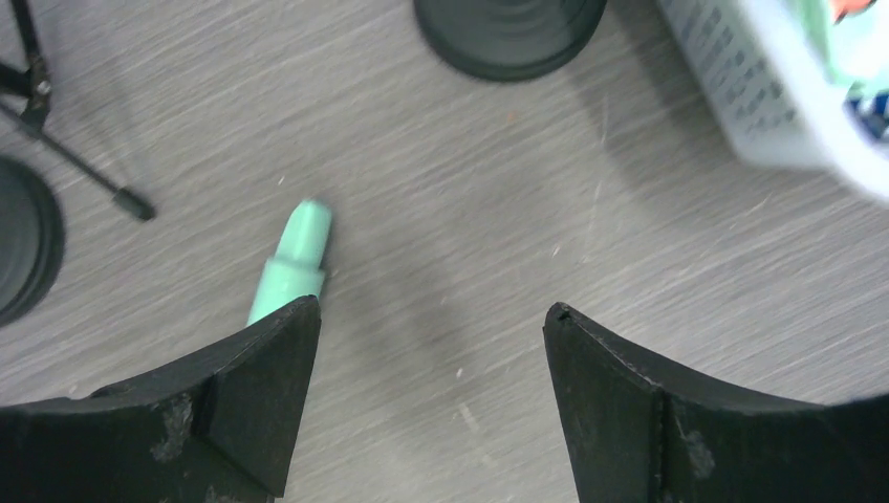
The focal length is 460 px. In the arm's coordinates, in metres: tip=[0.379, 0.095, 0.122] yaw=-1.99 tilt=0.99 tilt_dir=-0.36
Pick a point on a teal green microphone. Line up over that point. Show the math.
Teal green microphone: pixel (291, 280)
Spot straight below the gripper: (450, 311)
Gap right in the image ≈ -0.080 m
Gap up in the image ≈ 0.016 m
Image right, in the arm's axes = (cos(yaw), sin(yaw)) = (cos(-1.99), sin(-1.99)) = (-0.407, -0.913)
Image up, in the arm's axes = (-sin(yaw), cos(yaw)) = (0.913, -0.407)
Move = gap right × image right + gap up × image up = -0.080 × (-0.407, -0.913) + 0.016 × (0.913, -0.407) = (0.047, 0.067) m
Target = tip + move = (0.379, 0.095) + (0.047, 0.067) = (0.426, 0.162) m
Distance to move = √(0.047² + 0.067²) = 0.082 m
Lined up before moving (within 0.02 m)? 0.082 ≥ 0.02, so no
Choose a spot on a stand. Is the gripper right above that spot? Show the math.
Stand: pixel (504, 39)
Spot straight below the gripper: (450, 311)
Gap right in the image ≈ 0.032 m
Gap up in the image ≈ 0.148 m
Image right, in the arm's axes = (cos(yaw), sin(yaw)) = (cos(-1.99), sin(-1.99)) = (-0.407, -0.913)
Image up, in the arm's axes = (-sin(yaw), cos(yaw)) = (0.913, -0.407)
Move = gap right × image right + gap up × image up = 0.032 × (-0.407, -0.913) + 0.148 × (0.913, -0.407) = (0.122, -0.089) m
Target = tip + move = (0.379, 0.095) + (0.122, -0.089) = (0.501, 0.006) m
Distance to move = √(0.122² + (-0.089)²) = 0.151 m
Lined up (within 0.02 m)? 0.151 ≥ 0.02, so no
